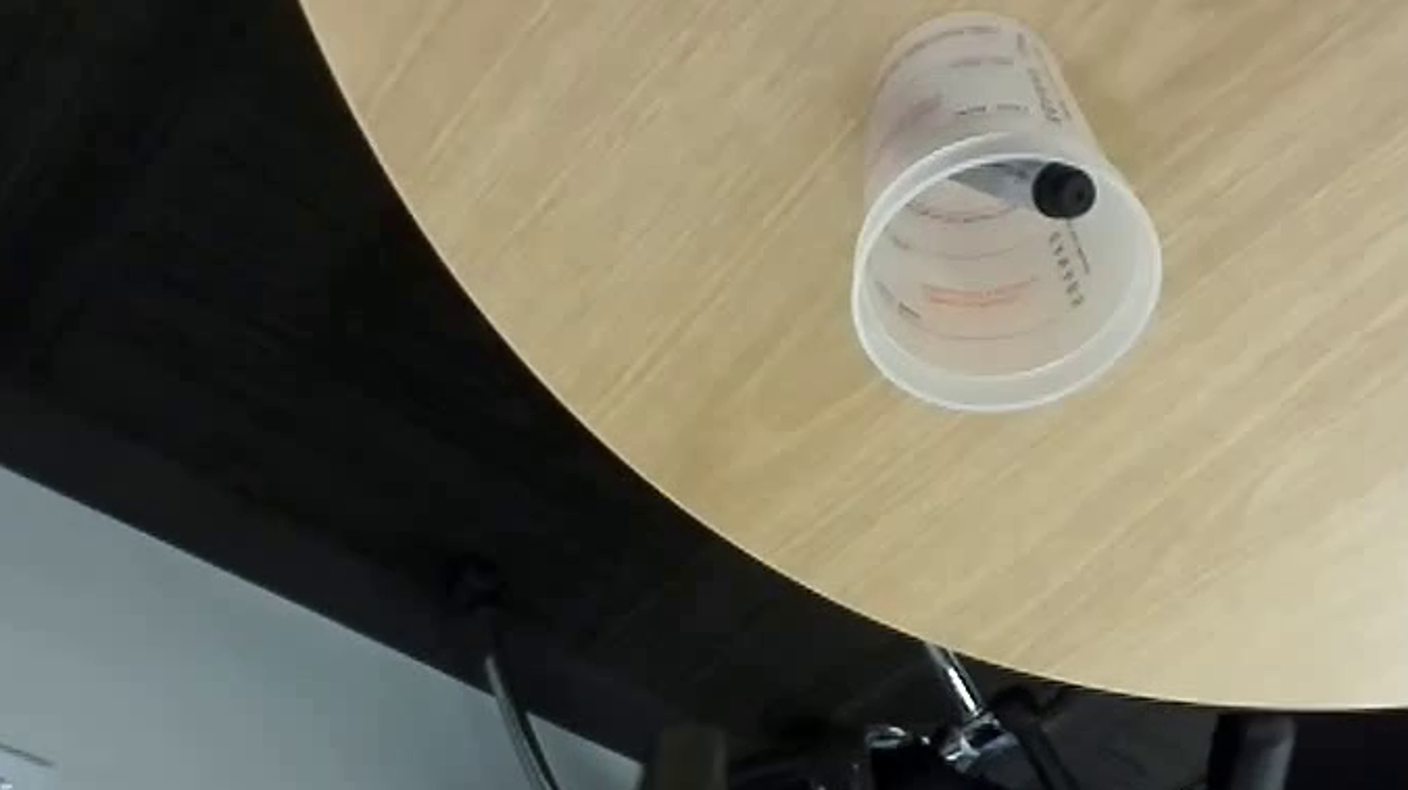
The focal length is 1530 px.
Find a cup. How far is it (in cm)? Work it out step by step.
Pixel: (950, 86)
Opposite edges: (1006, 19), (1006, 411)
Size in pixels = 411 - 19 = 392 px
Actual size: about 12.6 cm
Depth = focal length * actual size / size in pixels = 1530 * 12.6 / 392 = 49.2 cm
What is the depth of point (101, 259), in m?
1.321
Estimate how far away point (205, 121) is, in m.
1.244
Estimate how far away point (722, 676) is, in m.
1.738
